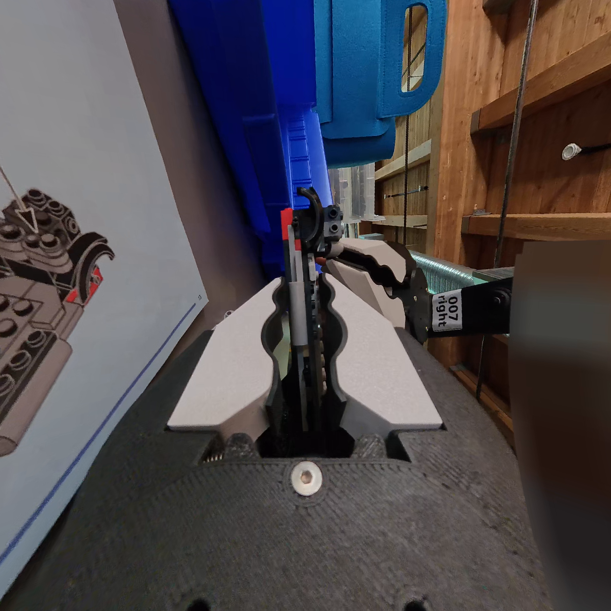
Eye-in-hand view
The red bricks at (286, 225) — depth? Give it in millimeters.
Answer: 141 mm
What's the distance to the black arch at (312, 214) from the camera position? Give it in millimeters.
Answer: 140 mm
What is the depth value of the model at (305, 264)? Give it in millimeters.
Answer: 142 mm
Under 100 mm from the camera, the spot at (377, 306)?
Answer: No
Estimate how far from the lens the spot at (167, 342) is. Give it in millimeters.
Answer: 102 mm
